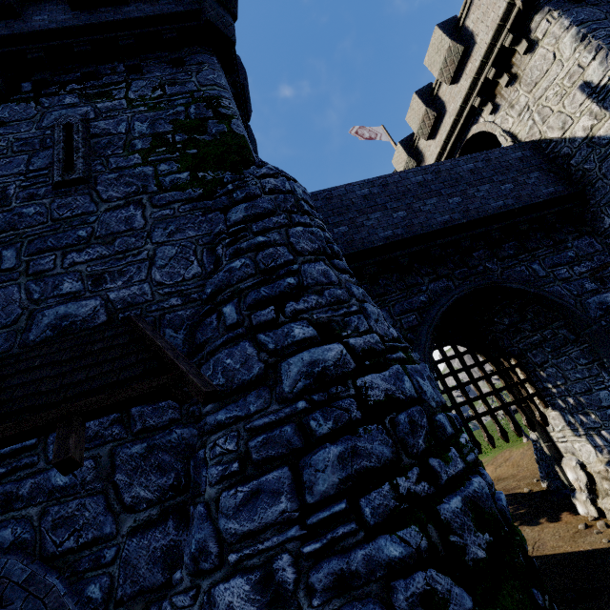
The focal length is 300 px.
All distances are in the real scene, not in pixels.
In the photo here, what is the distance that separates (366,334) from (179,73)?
25.2 ft

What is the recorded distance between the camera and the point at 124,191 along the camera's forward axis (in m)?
5.63

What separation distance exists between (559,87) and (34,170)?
1418 centimetres

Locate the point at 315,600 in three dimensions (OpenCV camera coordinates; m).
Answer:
(0.09, 2.52, 2.60)

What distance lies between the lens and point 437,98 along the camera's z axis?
13727mm

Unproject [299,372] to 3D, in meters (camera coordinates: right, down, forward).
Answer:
(-0.06, 0.78, 3.54)

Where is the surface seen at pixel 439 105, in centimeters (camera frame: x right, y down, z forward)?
(607, -899, 1373)

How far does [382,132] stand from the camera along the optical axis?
20156 mm

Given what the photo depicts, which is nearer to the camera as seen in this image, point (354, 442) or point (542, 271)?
point (354, 442)

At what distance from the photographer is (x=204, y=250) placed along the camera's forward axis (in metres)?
5.09

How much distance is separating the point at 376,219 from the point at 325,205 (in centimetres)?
160

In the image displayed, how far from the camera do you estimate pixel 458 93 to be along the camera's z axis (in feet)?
41.2

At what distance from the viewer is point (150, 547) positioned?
11.1 ft

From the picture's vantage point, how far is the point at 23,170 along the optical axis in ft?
19.1

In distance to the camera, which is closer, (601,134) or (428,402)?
(428,402)

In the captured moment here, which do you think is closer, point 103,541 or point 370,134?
point 103,541

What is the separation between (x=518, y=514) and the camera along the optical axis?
446 inches

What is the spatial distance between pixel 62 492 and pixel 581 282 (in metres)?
12.3

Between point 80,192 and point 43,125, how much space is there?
2309 mm

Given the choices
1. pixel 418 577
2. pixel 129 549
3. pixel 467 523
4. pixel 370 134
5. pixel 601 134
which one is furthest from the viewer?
pixel 370 134

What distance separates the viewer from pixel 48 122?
6.44 meters

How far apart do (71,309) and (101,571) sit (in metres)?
3.36

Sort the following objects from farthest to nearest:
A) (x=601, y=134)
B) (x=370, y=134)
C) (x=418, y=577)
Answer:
(x=370, y=134), (x=601, y=134), (x=418, y=577)
